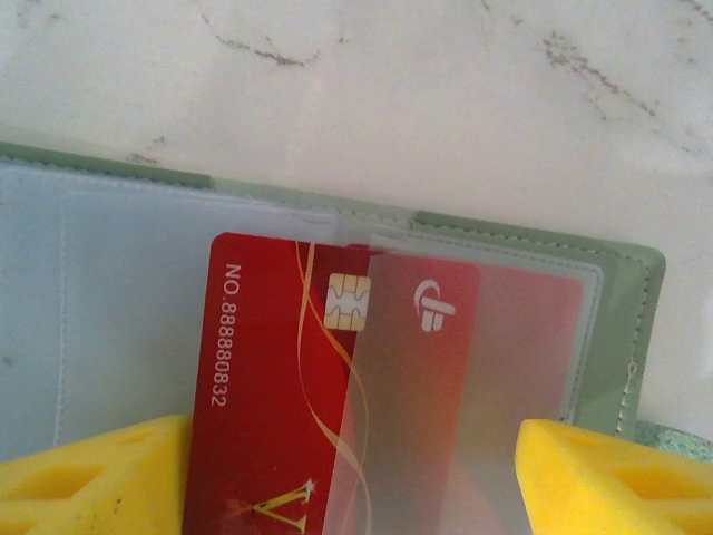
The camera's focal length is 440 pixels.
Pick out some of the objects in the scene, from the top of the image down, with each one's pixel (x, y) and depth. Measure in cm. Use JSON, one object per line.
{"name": "green card holder", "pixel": [609, 373], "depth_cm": 10.4}
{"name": "red plastic card", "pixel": [331, 378], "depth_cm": 8.3}
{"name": "green textured cloth", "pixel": [664, 438], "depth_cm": 10.7}

